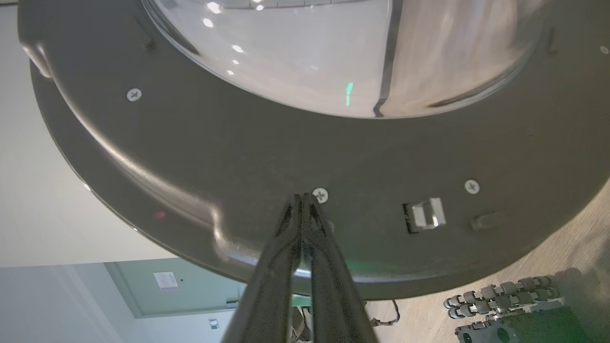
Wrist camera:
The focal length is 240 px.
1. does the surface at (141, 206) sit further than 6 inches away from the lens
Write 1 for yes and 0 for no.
0
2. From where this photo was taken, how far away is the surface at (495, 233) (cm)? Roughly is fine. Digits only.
11
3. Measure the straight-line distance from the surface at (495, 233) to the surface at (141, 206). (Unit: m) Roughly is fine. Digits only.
0.17
